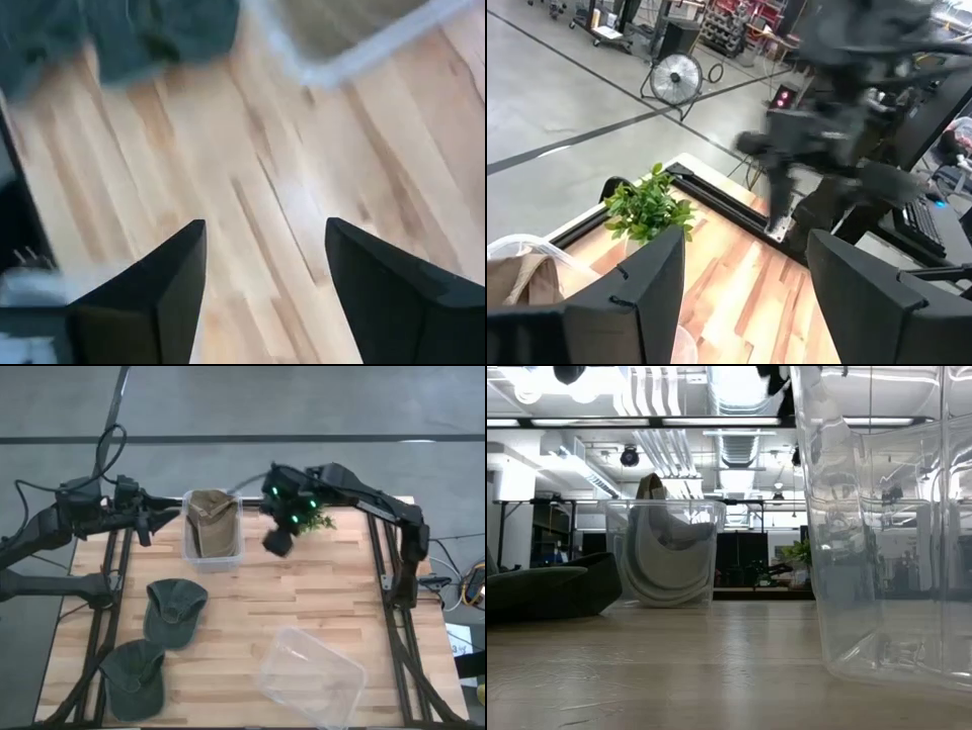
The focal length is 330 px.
I need to point straight at the hat at column 496, row 288. How much left/right, how much up/down in centimeters? Left by 24.1 centimetres and down by 15.7 centimetres
Measured only along the gripper's pointing direction, how far away from the fingertips is the hat at column 496, row 288 in centimeters? 17.8 centimetres
